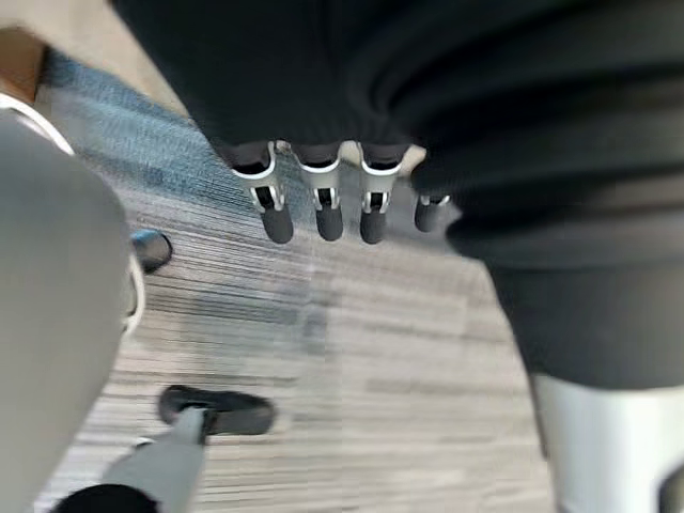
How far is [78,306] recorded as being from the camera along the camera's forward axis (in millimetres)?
128

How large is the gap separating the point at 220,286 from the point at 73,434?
0.436 m

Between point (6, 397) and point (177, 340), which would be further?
point (177, 340)

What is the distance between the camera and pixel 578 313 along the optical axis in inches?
2.28

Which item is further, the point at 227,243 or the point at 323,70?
the point at 227,243

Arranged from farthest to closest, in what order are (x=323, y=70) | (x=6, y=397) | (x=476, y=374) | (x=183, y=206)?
1. (x=476, y=374)
2. (x=183, y=206)
3. (x=6, y=397)
4. (x=323, y=70)

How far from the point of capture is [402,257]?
25.23 inches

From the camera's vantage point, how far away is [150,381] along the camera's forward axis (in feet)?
1.803

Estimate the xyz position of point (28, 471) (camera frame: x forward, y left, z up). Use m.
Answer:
(0.111, 0.114, -0.072)

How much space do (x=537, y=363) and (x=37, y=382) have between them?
6.06 inches

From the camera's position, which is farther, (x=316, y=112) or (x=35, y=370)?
(x=35, y=370)

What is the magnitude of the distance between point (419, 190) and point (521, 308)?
0.105 ft

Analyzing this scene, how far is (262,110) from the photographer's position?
2.87 inches

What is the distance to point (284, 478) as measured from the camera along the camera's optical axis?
63.7cm

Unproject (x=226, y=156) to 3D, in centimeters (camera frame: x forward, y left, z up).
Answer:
(10.9, 4.2, 3.7)

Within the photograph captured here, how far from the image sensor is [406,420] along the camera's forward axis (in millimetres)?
683

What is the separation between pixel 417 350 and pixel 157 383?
0.479 m

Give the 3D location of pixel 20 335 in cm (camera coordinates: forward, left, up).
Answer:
(10.2, 10.5, -2.2)

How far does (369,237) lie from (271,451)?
59.1 cm

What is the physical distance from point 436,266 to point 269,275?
33.3 cm

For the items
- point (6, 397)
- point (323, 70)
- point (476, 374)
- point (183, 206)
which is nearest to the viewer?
point (323, 70)

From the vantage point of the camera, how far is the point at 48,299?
11.3 centimetres

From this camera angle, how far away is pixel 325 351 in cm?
62.0
